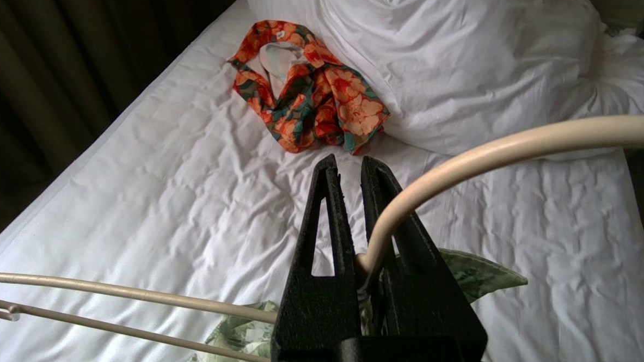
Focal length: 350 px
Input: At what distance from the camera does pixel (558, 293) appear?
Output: ~61.2 cm.
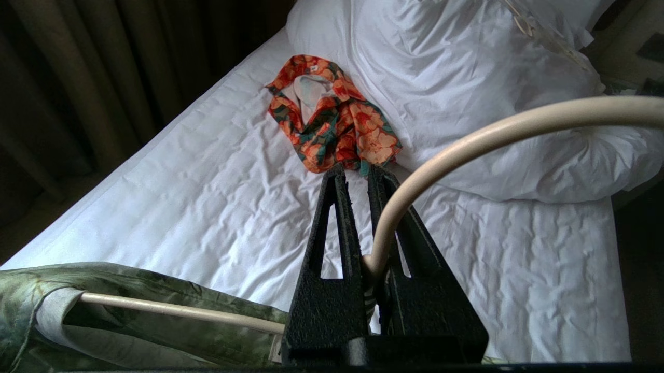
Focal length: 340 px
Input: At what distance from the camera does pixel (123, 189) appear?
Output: ~73.0 cm.
